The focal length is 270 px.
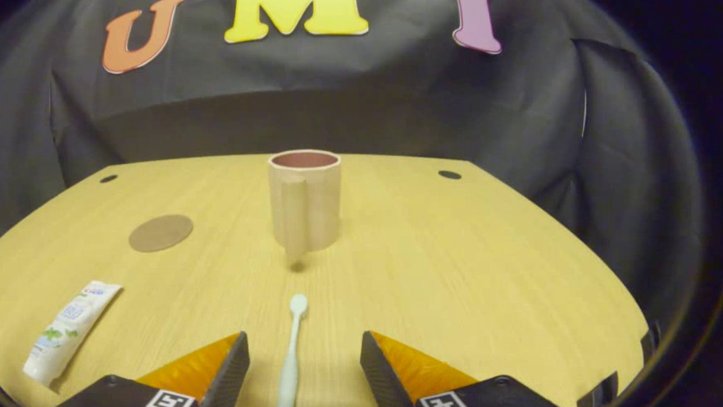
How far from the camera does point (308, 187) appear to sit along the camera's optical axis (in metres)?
0.247

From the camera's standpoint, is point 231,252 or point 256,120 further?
point 256,120

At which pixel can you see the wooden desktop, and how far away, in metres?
(479, 273), 0.265 metres

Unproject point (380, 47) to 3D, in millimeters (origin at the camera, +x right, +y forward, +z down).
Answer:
(71, 548, -441)

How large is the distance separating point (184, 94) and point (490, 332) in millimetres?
825

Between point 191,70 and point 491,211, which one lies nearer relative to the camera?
point 491,211

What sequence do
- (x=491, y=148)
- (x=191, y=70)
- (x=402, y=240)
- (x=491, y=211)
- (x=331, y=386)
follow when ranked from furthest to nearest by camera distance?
(x=491, y=148)
(x=191, y=70)
(x=491, y=211)
(x=402, y=240)
(x=331, y=386)

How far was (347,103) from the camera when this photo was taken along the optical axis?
61.7 centimetres

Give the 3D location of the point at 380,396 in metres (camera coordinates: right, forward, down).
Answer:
(0.015, 0.093, 0.103)

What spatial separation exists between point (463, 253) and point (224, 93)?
2.160ft

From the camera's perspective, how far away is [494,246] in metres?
0.318

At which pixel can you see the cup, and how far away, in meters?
[305, 198], 0.223 meters

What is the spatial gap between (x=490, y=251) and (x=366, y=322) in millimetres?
202

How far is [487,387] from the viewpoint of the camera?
0.068 meters

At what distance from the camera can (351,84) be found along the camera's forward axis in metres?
0.591

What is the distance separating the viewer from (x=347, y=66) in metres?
0.567

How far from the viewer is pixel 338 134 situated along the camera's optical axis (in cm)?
65.8

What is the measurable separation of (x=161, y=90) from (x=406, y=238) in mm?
764

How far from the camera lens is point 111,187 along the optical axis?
1.376 ft
